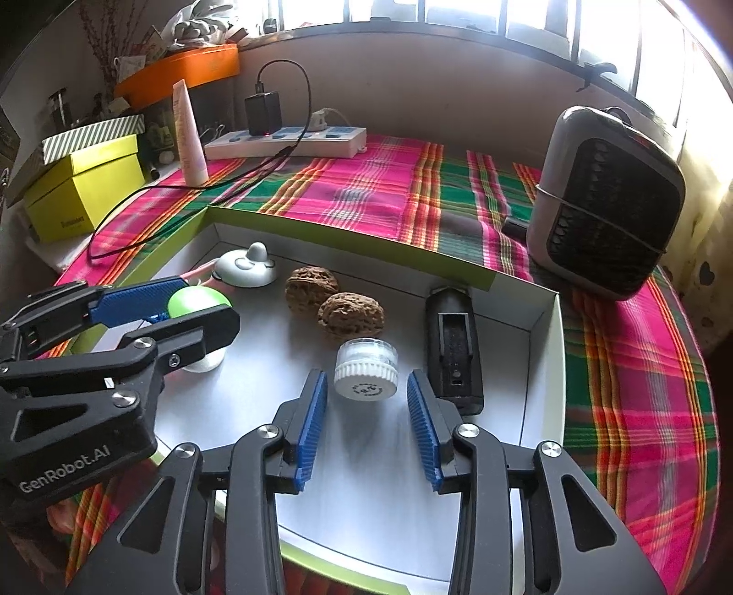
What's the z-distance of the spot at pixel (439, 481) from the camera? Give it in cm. 6.4 cm
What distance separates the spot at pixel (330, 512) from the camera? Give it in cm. 9.3 cm
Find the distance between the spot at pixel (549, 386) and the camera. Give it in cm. 10.1 cm
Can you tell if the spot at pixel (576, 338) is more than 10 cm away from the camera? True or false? true
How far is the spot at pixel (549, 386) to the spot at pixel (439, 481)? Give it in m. 0.073 m
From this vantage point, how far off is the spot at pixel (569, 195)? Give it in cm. 13.5 cm
